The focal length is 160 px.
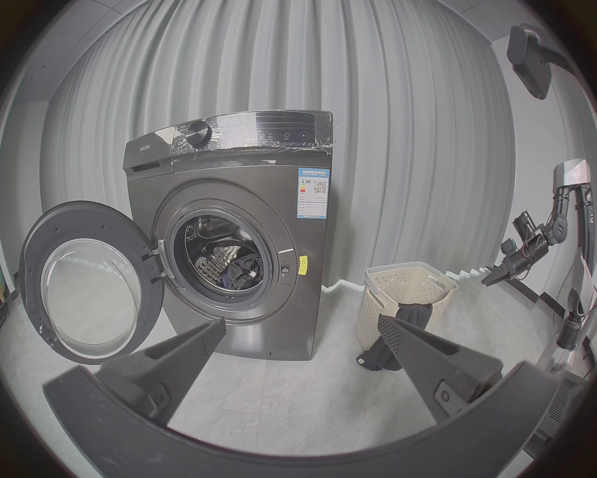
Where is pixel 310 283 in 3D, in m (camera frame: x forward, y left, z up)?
(0.427, -0.031, -0.120)

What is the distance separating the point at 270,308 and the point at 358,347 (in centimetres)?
50.1

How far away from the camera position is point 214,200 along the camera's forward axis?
362 millimetres

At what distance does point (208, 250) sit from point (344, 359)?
811 millimetres

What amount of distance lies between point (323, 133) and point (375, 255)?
3.135ft

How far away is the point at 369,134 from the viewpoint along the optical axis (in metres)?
0.777

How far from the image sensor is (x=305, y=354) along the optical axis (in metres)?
0.551

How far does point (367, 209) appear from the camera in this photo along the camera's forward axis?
923mm

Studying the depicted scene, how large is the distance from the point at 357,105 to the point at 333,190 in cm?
53.8

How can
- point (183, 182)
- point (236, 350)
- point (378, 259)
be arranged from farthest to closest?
1. point (378, 259)
2. point (236, 350)
3. point (183, 182)

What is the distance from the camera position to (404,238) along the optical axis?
3.283ft

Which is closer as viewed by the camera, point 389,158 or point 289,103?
point 289,103

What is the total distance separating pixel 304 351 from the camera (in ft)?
1.785

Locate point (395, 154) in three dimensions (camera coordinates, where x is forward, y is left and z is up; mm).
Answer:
(811, -582, 508)

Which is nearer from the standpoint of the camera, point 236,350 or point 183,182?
point 183,182

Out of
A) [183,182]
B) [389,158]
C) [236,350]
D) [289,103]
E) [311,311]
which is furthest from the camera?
[389,158]

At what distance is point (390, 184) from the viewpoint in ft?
2.900

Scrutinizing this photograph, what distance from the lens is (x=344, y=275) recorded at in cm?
112.6

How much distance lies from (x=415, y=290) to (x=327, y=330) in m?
0.507

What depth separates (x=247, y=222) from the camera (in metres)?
0.378

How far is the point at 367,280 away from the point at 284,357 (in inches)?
18.00

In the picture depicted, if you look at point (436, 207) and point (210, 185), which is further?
point (436, 207)

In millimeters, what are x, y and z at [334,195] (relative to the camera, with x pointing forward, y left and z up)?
(867, -197, 242)
